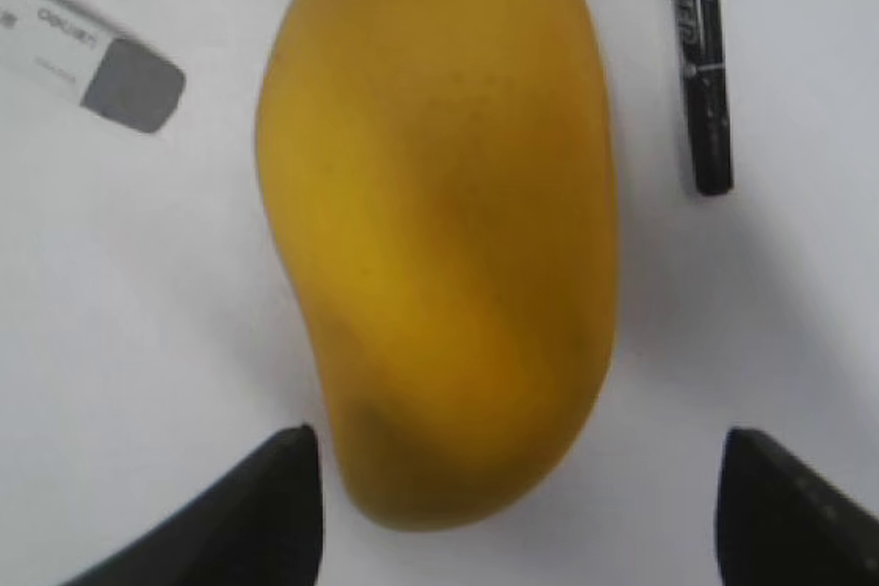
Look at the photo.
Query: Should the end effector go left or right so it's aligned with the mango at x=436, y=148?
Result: left
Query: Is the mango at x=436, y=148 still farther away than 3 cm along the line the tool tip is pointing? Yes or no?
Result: No
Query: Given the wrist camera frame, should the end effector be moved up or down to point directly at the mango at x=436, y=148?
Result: up
